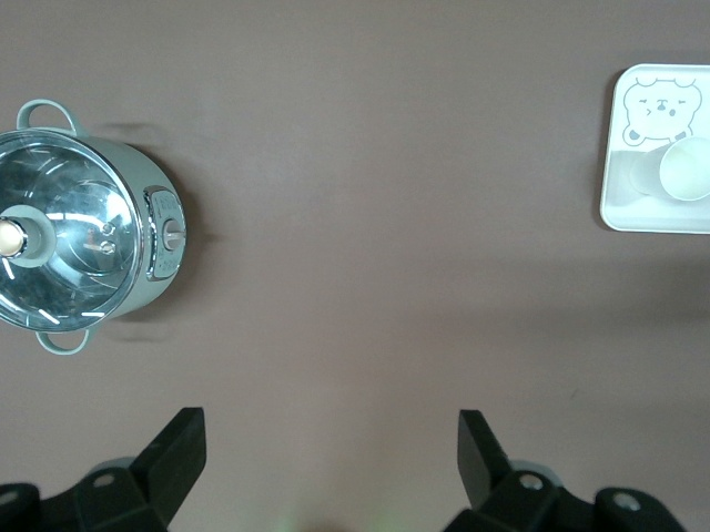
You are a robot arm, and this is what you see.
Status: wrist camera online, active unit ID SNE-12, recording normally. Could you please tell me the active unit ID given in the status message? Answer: The active unit ID is SNE-12.
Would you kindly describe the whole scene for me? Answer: The photo looks down on a plain greyish-beige surface with a pale electric pot and its see-through lid on the left. On the right, a white tray with a bear drawing holds a white cup. Black gripper parts reach in from the bottom edge.
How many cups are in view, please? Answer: There is one cup in view.
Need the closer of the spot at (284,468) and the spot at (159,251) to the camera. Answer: spot at (159,251)
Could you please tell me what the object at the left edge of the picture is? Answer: It is a pale green electric cooking pot with a clear lid.
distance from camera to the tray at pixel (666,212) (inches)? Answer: 23.5
